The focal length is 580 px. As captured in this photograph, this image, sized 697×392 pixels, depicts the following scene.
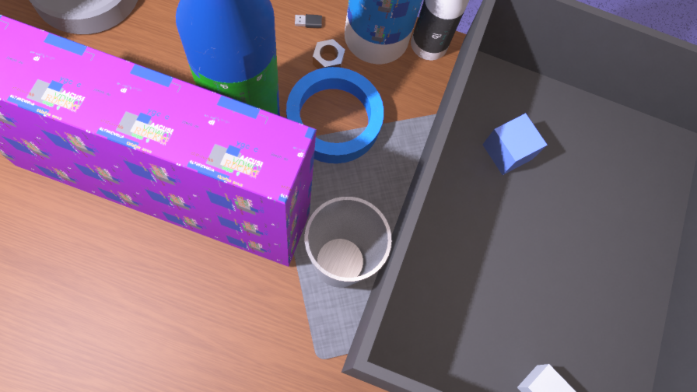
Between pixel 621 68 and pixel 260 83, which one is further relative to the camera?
pixel 621 68

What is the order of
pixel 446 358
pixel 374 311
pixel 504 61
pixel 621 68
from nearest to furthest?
pixel 374 311 < pixel 446 358 < pixel 621 68 < pixel 504 61

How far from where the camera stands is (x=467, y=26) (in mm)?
1540

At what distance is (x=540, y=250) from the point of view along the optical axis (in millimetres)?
607

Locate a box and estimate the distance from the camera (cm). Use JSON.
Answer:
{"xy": [154, 142], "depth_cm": 39.0}

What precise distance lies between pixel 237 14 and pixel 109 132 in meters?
0.123

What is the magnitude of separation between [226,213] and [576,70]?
1.388ft

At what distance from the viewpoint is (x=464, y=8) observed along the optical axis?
0.595 metres

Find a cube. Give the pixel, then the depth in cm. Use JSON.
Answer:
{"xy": [514, 144], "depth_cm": 59.8}

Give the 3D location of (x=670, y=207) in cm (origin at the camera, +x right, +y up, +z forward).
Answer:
(35.1, -1.2, 63.6)

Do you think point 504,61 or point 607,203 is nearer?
point 607,203

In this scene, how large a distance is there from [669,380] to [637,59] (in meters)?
0.318

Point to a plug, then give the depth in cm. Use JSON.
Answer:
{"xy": [309, 21], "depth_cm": 66.9}

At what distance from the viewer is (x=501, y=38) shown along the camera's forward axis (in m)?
0.644

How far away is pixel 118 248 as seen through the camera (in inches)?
22.68

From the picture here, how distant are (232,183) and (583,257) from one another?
0.398m

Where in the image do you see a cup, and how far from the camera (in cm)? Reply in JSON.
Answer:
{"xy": [347, 240], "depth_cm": 59.2}

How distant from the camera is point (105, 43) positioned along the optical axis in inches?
25.42

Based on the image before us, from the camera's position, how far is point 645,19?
1.597 meters

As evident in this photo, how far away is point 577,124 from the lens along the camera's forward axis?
0.658 metres

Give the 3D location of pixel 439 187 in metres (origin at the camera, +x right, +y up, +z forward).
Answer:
(0.097, 0.009, 0.620)
